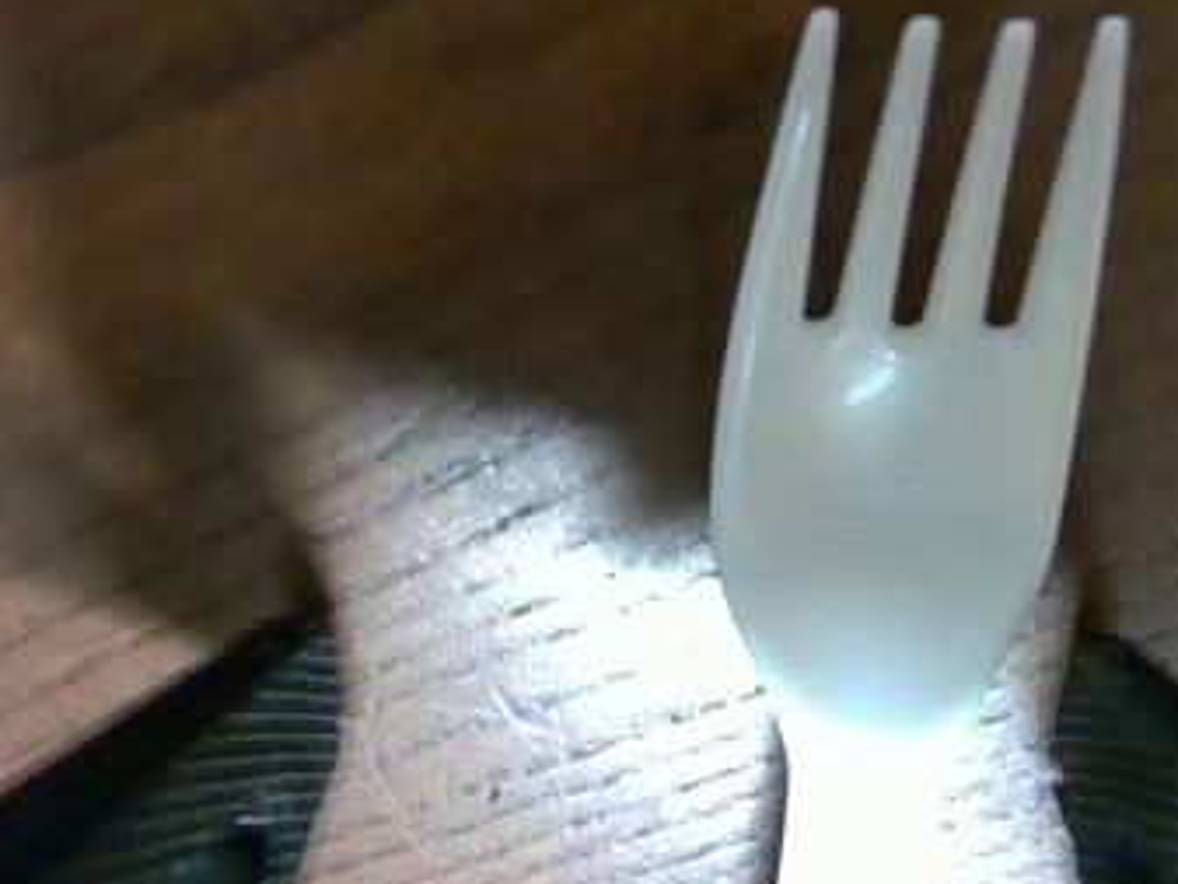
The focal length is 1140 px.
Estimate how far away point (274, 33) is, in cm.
7.6
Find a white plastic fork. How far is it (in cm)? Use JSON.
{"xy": [896, 428], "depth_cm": 8.2}
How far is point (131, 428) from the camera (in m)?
0.089
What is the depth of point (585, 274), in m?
0.082
